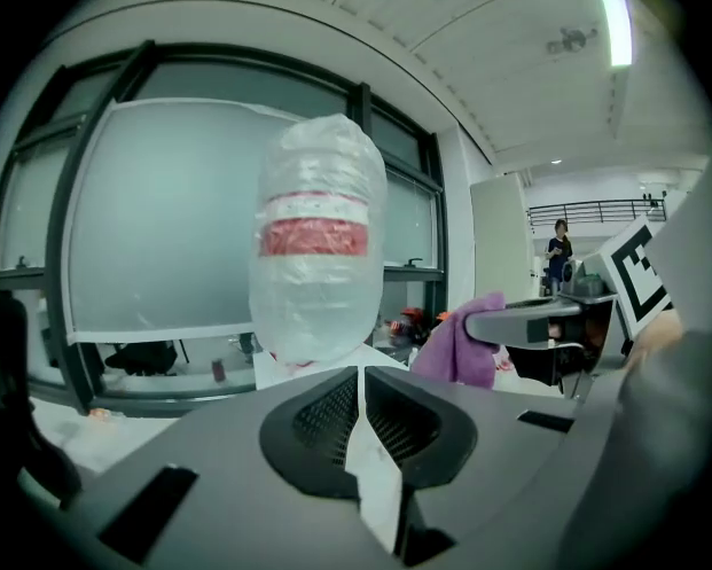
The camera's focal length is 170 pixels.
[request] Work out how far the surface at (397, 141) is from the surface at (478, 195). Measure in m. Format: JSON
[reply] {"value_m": 0.873}
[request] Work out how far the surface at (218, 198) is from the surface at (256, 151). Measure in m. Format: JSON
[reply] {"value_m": 0.311}
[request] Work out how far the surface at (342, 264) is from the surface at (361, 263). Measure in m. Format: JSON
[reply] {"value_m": 0.038}
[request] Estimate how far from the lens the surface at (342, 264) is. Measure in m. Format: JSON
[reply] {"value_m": 0.259}
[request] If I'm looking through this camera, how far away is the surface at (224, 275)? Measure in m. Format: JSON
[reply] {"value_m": 0.663}
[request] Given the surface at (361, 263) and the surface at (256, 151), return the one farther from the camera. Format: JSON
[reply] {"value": "surface at (256, 151)"}
